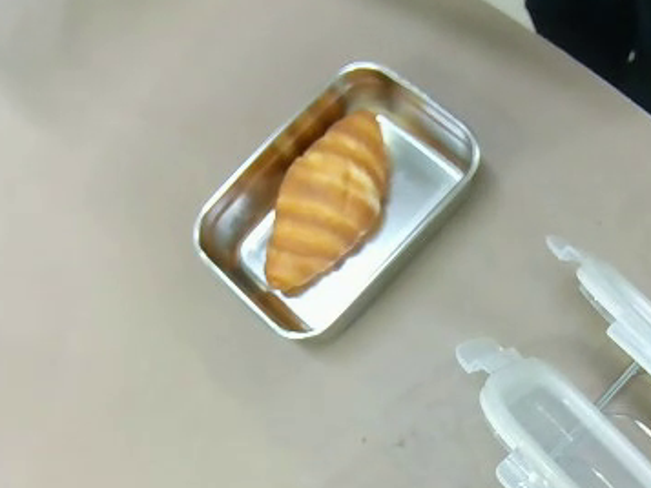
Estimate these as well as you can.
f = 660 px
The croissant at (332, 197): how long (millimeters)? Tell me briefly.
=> Measured end to end, the croissant at (332, 197) is approximately 115 mm.
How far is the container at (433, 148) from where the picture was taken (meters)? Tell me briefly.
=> From the viewpoint of this photo, the container at (433, 148) is 0.472 m away.
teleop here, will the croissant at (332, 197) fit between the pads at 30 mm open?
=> no
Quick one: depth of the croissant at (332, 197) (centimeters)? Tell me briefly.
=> The croissant at (332, 197) sits 44.0 cm from the camera.
